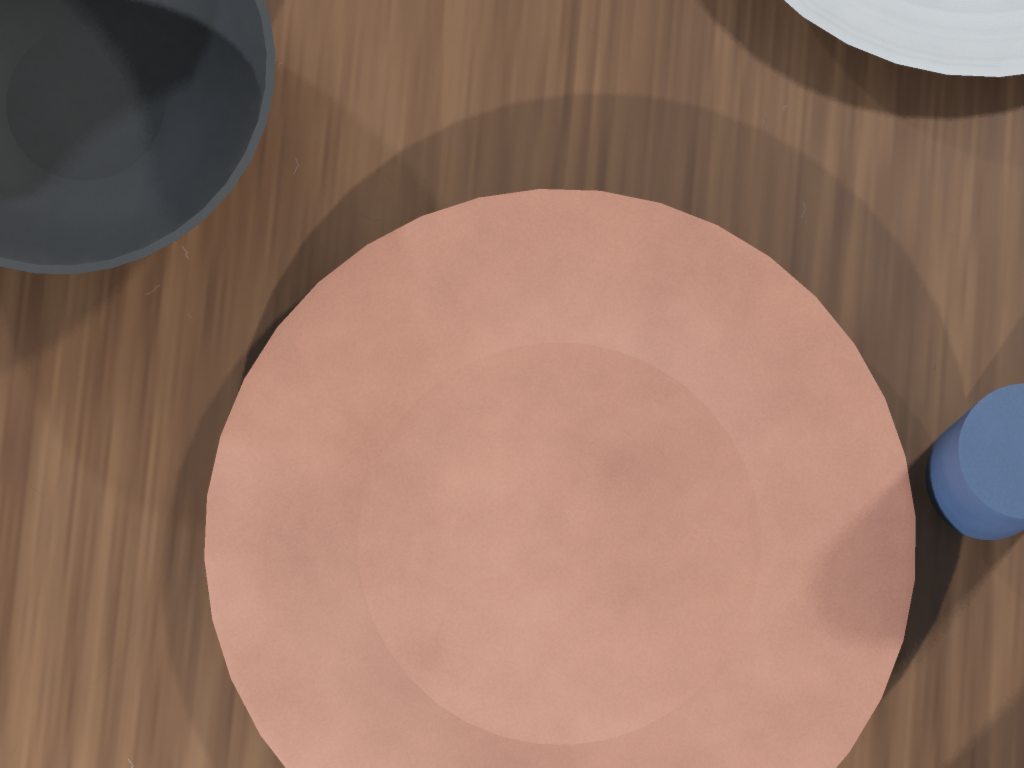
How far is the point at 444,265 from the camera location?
1.020 metres

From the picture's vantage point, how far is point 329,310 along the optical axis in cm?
101.5

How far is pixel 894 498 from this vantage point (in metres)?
1.004

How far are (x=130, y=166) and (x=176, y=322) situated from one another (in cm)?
5.8

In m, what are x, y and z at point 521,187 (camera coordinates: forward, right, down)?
(1.039, 0.003, -0.070)

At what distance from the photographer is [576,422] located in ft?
3.354

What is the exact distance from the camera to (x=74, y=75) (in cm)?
104.0

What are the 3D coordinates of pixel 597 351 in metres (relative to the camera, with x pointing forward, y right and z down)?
(1.026, 0.030, -0.011)

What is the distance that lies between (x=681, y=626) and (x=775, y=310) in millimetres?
114

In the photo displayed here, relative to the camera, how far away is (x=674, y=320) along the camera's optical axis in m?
1.022

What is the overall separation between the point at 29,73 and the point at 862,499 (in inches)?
13.02

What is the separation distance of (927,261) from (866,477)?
0.276 ft

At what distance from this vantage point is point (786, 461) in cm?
101.6

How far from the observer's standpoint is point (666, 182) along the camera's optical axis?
1.039 metres

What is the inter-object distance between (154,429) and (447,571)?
0.115 metres

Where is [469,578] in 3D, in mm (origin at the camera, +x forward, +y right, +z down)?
(1015, -15, 68)

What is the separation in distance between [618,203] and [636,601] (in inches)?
5.46

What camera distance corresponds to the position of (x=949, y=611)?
101.7 cm
